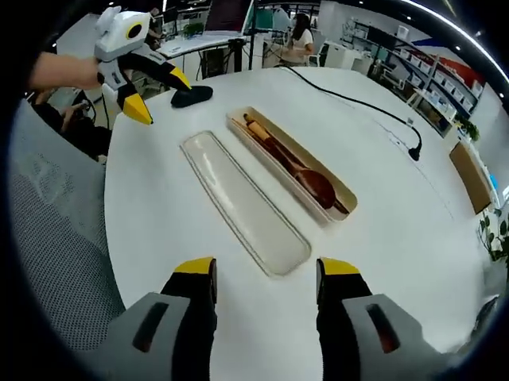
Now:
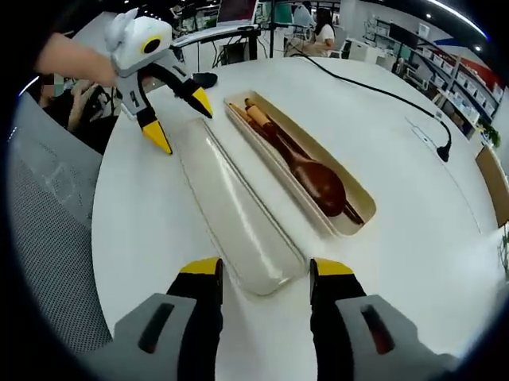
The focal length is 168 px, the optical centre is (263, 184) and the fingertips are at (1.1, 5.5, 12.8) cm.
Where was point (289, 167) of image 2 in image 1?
[290, 173]
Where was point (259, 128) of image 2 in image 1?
[261, 141]
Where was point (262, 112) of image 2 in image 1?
[262, 128]
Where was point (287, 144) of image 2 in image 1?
[286, 155]
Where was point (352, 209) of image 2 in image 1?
[339, 203]
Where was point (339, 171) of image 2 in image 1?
[328, 176]
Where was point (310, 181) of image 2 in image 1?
[308, 184]
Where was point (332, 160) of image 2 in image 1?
[322, 168]
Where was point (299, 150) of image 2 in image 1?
[296, 160]
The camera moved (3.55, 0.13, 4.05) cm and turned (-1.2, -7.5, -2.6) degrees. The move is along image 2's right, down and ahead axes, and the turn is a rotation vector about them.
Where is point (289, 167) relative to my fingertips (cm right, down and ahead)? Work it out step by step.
Match in image 1: (290, 173)
Lens distortion: small
Corrected for the turn = (290, 173) rotated by (1.2, 7.5, 2.6) degrees = (314, 171)
Parallax in x = 314 - 289 = 25 px
Pixels from centre = 314 - 263 = 51 px
Depth = (focal length * move right - pixels from centre * move ahead) / parallax = (168 * 3.55 - 51 * 4.05) / 25 = (596.4 - 206.55) / 25 = 389.85 / 25 = 15.6 cm
Right of the camera = (x - centre x) * depth / focal length = (289 - 263) * 15.6 / 168 = 2.4 cm
Down from the camera = (y - centre y) * depth / focal length = (167 - 184) * 15.6 / 168 = -1.6 cm
From the fingertips = (right, down, depth) - fingertips = (2.4, -1.6, 15.6) - (1.1, 5.5, 12.8) = (1.3, -7.1, 2.8) cm
Is that point where the fingertips would close? no
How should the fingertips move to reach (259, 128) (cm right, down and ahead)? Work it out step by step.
Match in image 1: (261, 141)
Lens distortion: small
Corrected for the turn = (261, 141) rotated by (1.2, 7.5, 2.6) degrees = (285, 137)
Parallax in x = 285 - 259 = 26 px
Pixels from centre = 285 - 263 = 22 px
Depth = (focal length * move right - pixels from centre * move ahead) / parallax = (168 * 3.55 - 22 * 4.05) / 26 = (596.4 - 89.1) / 26 = 507.3 / 26 = 19.5 cm
Right of the camera: about -0.5 cm
Down from the camera: about -6.8 cm
From the fingertips = (right, down, depth) - fingertips = (-0.5, -6.8, 19.5) - (1.1, 5.5, 12.8) = (-1.6, -12.3, 6.7) cm
Is that point where the fingertips would close? no
